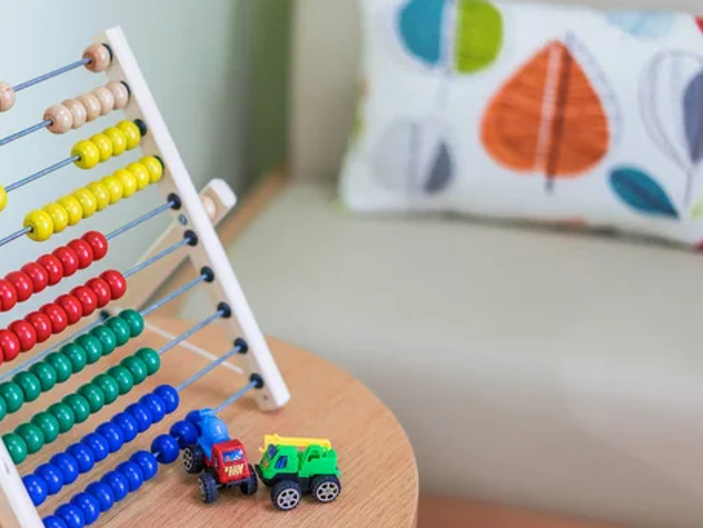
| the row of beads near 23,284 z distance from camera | 95 centimeters |
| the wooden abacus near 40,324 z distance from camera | 96 centimeters |
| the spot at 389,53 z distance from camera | 140 centimeters |
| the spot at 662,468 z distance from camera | 122 centimeters |
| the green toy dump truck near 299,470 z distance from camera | 99 centimeters |
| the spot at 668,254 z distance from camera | 138 centimeters |
